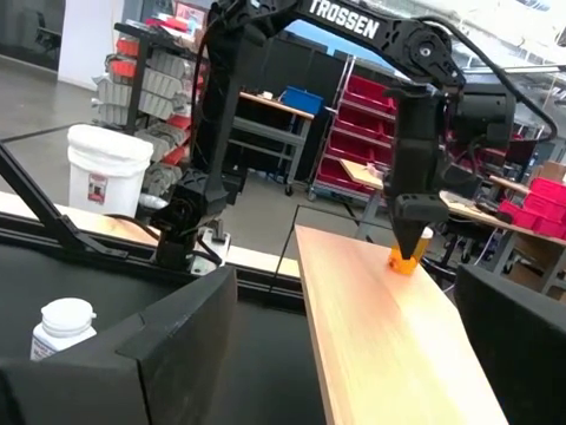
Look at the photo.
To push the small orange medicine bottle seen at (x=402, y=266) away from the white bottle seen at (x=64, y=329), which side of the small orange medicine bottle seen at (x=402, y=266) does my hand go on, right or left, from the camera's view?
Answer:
Left
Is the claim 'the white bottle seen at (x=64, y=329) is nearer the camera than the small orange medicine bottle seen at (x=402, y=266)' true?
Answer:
Yes
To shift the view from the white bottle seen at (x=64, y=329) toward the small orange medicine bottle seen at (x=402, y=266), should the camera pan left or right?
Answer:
Right
